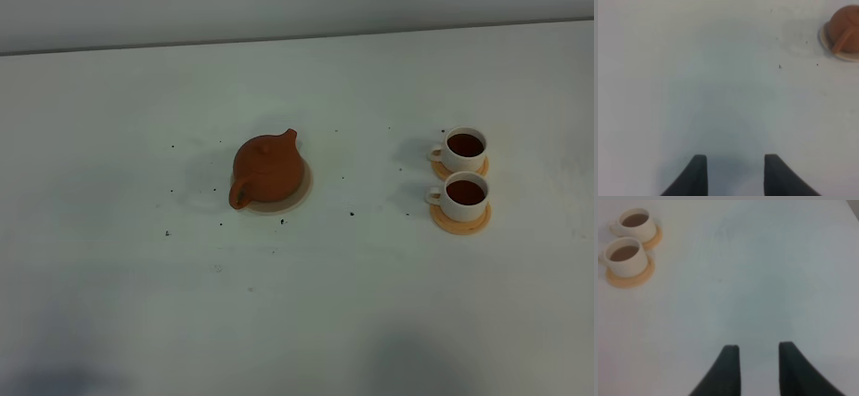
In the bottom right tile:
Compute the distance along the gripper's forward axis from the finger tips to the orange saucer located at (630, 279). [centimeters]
32.2 cm.
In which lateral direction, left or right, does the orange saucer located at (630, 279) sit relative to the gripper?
Left.
